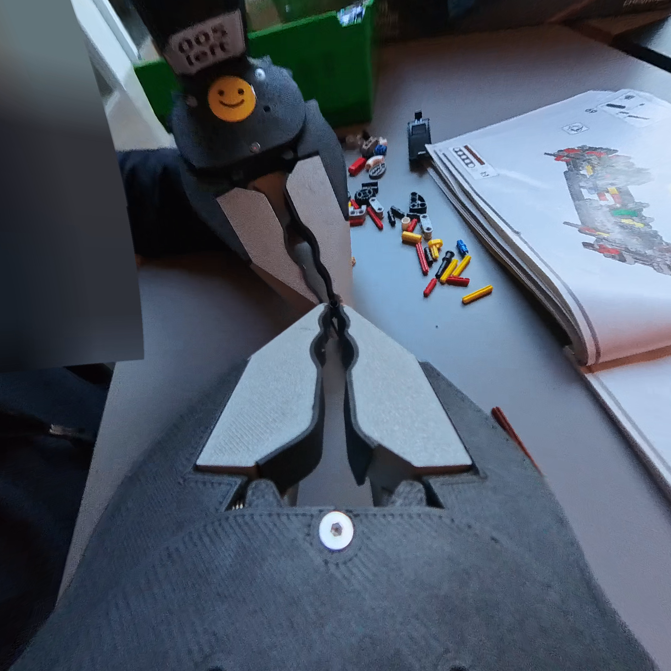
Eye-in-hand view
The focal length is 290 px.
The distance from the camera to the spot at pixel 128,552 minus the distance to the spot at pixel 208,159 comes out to -10.3 cm.
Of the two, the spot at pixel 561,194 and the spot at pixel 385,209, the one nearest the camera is the spot at pixel 561,194.
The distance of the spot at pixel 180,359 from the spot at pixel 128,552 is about 20.9 cm.
